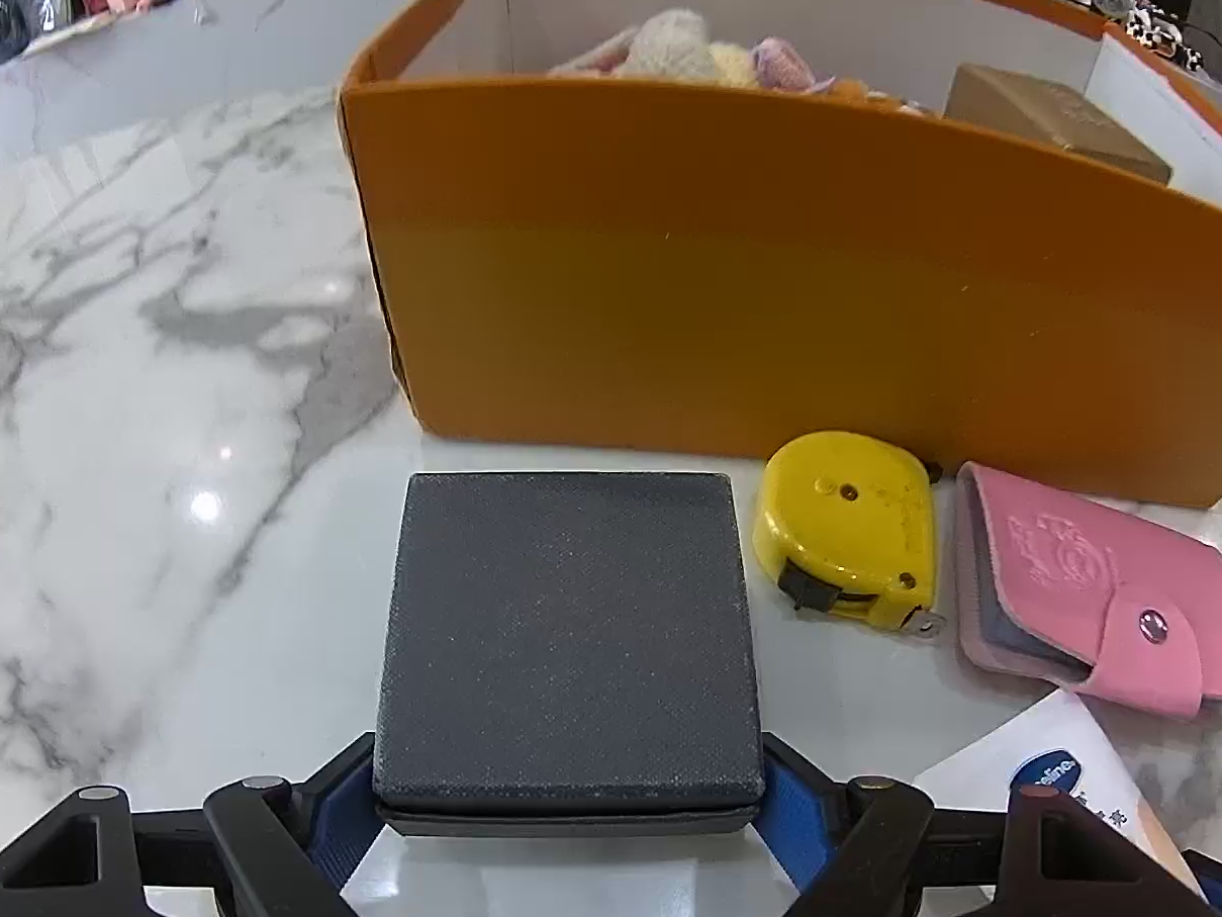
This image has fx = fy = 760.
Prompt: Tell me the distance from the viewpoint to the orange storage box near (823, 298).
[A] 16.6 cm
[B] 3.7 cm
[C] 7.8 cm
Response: [A] 16.6 cm

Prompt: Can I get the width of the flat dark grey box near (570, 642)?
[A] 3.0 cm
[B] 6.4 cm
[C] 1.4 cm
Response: [B] 6.4 cm

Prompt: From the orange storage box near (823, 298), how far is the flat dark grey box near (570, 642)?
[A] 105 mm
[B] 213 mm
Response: [A] 105 mm

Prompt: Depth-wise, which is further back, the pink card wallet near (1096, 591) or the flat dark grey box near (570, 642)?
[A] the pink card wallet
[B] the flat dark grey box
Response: [A] the pink card wallet

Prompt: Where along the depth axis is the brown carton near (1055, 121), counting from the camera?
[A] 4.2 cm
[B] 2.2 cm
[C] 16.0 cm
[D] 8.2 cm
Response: [C] 16.0 cm

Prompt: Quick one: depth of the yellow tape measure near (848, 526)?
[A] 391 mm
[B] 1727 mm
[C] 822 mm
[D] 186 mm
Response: [D] 186 mm

